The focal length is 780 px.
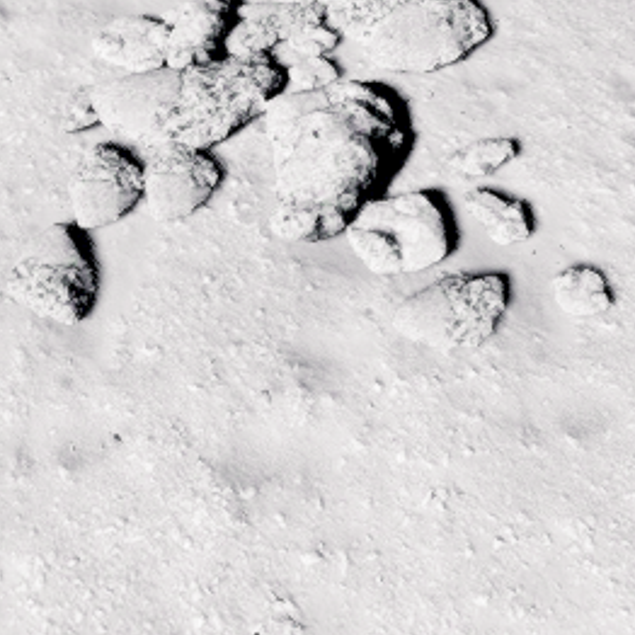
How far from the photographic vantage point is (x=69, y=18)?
9.61 metres

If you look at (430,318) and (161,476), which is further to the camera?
(430,318)

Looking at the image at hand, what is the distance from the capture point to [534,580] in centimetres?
593

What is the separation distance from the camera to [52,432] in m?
6.59

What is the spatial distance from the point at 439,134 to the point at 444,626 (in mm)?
5105

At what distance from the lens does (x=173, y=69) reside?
28.9ft

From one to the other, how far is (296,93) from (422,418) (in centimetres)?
397

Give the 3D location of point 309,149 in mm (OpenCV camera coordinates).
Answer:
(-76, -1702, 7707)

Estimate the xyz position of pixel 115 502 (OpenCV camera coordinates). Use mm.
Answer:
(-1606, 1463, 6264)

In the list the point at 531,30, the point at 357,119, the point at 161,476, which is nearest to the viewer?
the point at 161,476

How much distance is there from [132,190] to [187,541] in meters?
3.64

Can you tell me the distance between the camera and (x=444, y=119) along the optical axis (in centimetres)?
861

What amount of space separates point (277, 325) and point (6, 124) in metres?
4.01

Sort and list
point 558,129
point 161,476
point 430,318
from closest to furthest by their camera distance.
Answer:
point 161,476 → point 430,318 → point 558,129

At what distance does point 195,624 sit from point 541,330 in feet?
12.7

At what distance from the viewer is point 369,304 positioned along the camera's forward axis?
7285 millimetres

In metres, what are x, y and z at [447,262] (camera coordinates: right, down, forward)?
(1.27, -0.55, 7.54)

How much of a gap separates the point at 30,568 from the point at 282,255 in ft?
11.5

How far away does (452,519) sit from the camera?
20.3ft

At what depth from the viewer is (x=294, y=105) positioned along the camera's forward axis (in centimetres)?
827

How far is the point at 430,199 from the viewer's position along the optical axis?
7.97m

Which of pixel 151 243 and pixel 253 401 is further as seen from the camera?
pixel 151 243

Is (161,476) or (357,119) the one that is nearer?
(161,476)
